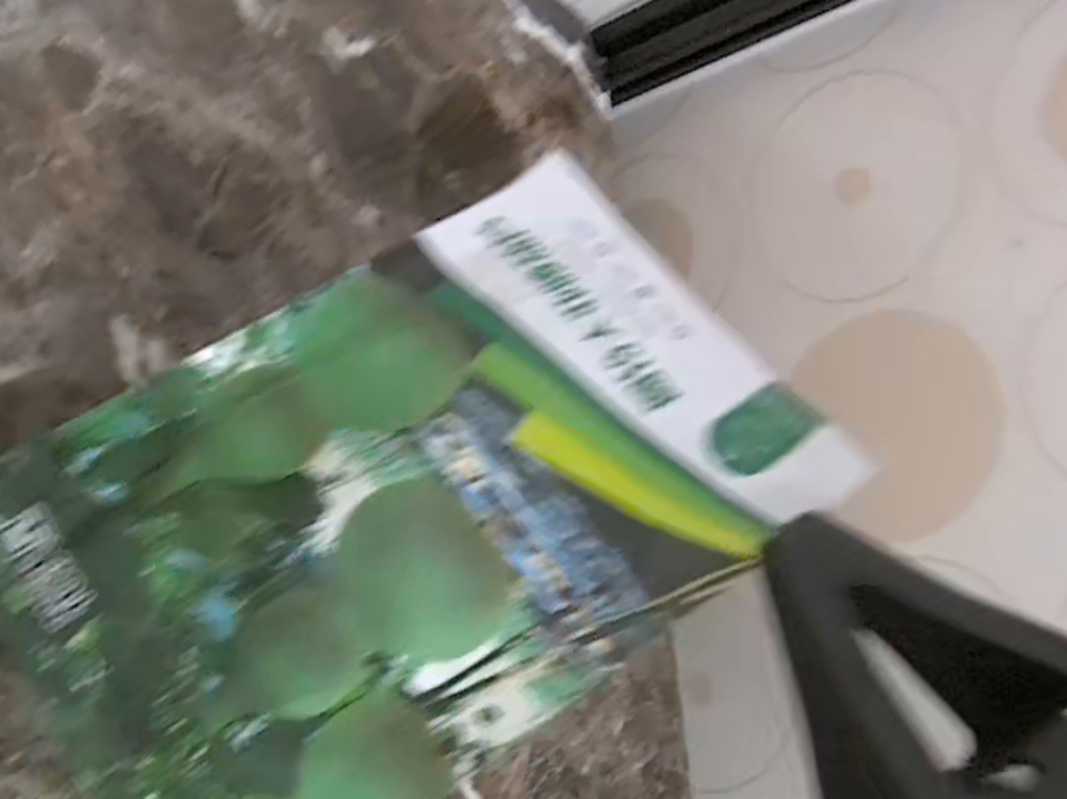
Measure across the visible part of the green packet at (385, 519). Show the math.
Real size: about 11.3 cm
Opposite edges: (247, 328), (536, 729)
Apparent size = sqrt((536 - 247)^2 + (729 - 328)^2) = 494 px
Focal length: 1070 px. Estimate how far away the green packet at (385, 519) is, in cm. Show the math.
Depth = focal length * real size / apparent size = 1070 * 11.3 / 494 = 24.5 cm
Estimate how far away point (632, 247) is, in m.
0.271
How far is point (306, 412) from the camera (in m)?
0.244
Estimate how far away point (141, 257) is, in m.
0.282
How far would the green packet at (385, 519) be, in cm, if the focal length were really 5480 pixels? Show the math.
Depth = focal length * real size / apparent size = 5480 * 11.3 / 494 = 125.4 cm
